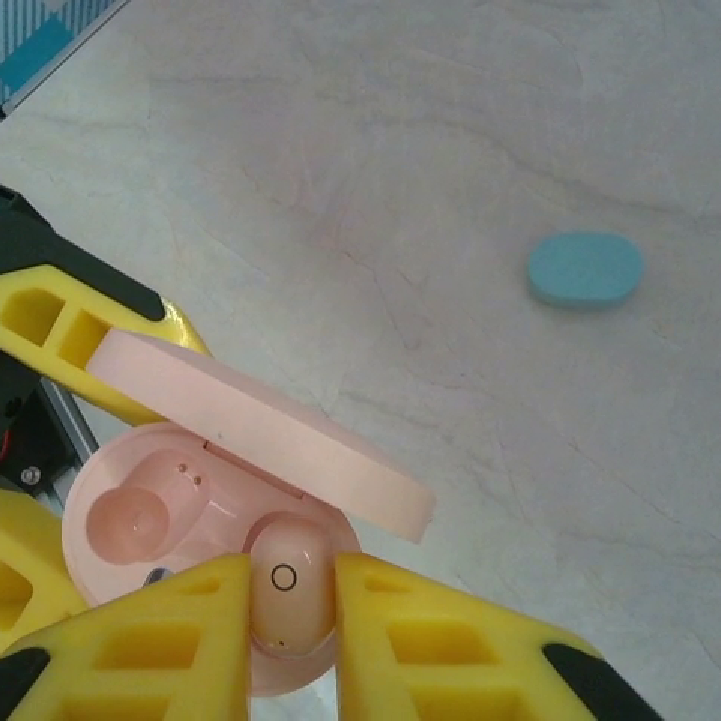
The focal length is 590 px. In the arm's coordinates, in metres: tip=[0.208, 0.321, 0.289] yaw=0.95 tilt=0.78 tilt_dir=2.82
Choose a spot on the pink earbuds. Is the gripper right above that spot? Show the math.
Pink earbuds: at (290, 579)
Spot straight below the gripper: (292, 585)
Error right in the image ≈ 0.001 m
Error up in the image ≈ 0.001 m
Image right, in the arm's axes = (cos(yaw), sin(yaw)) = (cos(0.95), sin(0.95)) = (0.582, 0.813)
Image up, in the arm's axes = (-sin(yaw), cos(yaw)) = (-0.813, 0.582)
Move = error right · image right + error up · image up = 0.001 · (0.582, 0.813) + 0.001 · (-0.813, 0.582) = (0.000, 0.001) m
Target = tip + move = (0.208, 0.321) + (0.000, 0.001) = (0.208, 0.322) m
Distance to move = √(0.000² + 0.001²) = 0.001 m
Lined up (within 0.02 m)? 0.001 < 0.02, so yes
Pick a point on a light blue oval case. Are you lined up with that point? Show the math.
Light blue oval case: at (585, 271)
Spot straight below the gripper: (292, 585)
Error right in the image ≈ 0.104 m
Error up in the image ≈ 0.149 m
Image right, in the arm's axes = (cos(yaw), sin(yaw)) = (cos(0.95), sin(0.95)) = (0.582, 0.813)
Image up, in the arm's axes = (-sin(yaw), cos(yaw)) = (-0.813, 0.582)
Move = error right · image right + error up · image up = 0.104 · (0.582, 0.813) + 0.149 · (-0.813, 0.582) = (-0.061, 0.171) m
Target = tip + move = (0.208, 0.321) + (-0.061, 0.171) = (0.147, 0.492) m
Distance to move = √((-0.061)² + 0.171²) = 0.182 m
Lined up (within 0.02 m)? 0.182 ≥ 0.02, so no
